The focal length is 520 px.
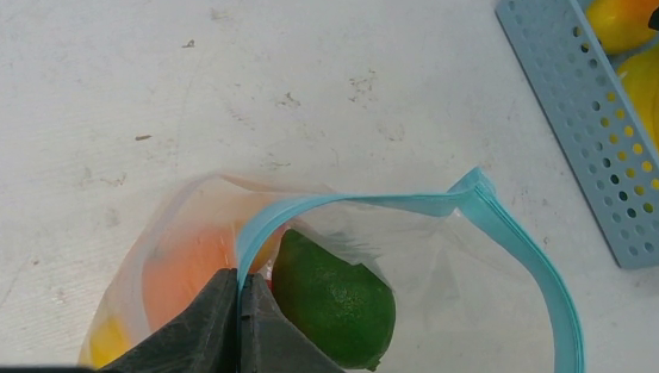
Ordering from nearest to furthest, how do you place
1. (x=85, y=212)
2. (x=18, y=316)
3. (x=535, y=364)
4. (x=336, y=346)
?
(x=336, y=346) → (x=18, y=316) → (x=85, y=212) → (x=535, y=364)

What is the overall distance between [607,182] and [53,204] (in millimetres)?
445

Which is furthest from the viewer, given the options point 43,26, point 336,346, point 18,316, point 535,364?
point 535,364

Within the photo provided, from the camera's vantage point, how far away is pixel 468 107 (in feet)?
1.59

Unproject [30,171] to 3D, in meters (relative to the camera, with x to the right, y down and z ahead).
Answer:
(-0.225, -0.012, 0.362)

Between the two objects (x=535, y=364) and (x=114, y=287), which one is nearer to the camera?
(x=114, y=287)

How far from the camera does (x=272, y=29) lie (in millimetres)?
456

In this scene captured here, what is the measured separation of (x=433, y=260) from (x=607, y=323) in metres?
0.16

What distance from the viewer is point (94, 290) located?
1.149 ft

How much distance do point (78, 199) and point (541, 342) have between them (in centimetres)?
38.4

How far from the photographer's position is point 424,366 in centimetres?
40.2

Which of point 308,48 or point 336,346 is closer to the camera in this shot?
point 336,346

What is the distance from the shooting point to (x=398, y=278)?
0.42m

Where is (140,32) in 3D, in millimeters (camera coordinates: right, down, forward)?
(-158, -128, 421)

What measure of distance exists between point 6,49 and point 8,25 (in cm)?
2.2

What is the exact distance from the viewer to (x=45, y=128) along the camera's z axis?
0.38 meters

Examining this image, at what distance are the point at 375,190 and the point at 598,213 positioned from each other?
0.649ft

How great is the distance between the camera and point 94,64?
0.40 meters

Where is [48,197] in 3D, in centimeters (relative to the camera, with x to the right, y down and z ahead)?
(-21.0, 0.7, 36.0)

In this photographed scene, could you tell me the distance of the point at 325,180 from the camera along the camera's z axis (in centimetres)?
42.7

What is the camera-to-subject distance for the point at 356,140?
0.45 meters

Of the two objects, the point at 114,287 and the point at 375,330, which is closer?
the point at 375,330

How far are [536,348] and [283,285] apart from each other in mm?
256
